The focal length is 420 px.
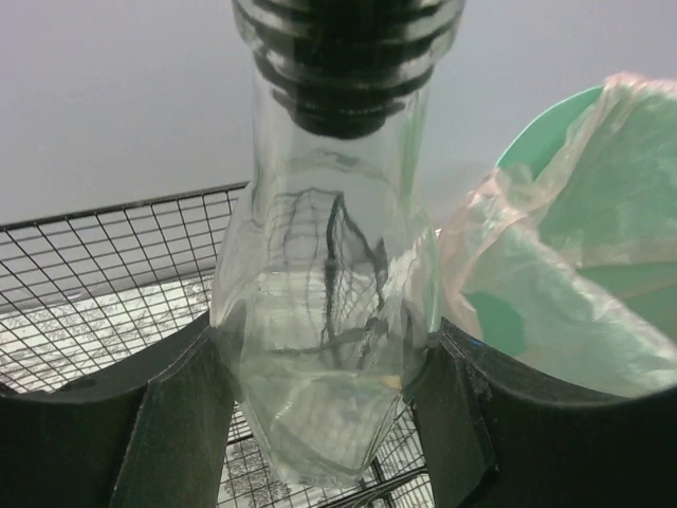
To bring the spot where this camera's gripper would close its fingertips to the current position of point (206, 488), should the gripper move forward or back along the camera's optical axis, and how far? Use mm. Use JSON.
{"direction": "back", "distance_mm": 53}

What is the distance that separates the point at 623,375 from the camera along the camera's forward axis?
0.534 ft

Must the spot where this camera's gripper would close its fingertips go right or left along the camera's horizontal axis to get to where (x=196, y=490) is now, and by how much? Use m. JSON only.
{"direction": "left", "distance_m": 0.028}

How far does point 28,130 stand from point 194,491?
0.29m

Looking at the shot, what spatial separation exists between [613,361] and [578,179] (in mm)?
200

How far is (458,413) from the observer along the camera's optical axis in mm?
83

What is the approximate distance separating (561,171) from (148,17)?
29.0 centimetres

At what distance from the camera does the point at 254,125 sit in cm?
33.0

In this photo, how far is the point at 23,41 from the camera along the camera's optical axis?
236 millimetres

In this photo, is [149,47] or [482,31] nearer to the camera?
[149,47]

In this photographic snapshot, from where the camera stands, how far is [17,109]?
0.26 meters

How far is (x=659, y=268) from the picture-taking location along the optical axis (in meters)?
0.32

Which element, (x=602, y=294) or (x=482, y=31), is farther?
(x=482, y=31)

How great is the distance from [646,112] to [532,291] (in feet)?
0.67

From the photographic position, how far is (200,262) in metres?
0.45

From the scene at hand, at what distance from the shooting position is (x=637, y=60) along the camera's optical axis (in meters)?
0.41

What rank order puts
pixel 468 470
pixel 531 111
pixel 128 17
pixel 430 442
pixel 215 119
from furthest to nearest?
pixel 531 111 > pixel 215 119 > pixel 128 17 > pixel 430 442 > pixel 468 470

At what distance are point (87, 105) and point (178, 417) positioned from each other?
27.3cm

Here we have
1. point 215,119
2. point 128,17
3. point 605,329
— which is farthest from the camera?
point 215,119

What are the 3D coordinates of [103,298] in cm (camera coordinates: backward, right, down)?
(-43.2, -23.8, 4.3)

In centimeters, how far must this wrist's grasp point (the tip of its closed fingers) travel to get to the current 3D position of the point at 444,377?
6.3

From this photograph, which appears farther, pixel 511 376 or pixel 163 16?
pixel 163 16

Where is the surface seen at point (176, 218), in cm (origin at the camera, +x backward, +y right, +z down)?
(-37.7, -14.0, -3.6)

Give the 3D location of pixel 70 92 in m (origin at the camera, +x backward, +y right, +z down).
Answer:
(-0.266, -0.169, -0.107)

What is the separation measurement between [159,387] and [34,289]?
1.371ft

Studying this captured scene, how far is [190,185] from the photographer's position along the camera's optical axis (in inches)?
14.05

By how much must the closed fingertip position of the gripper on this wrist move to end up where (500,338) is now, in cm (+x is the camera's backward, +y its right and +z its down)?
(-5.1, 8.4, 2.1)
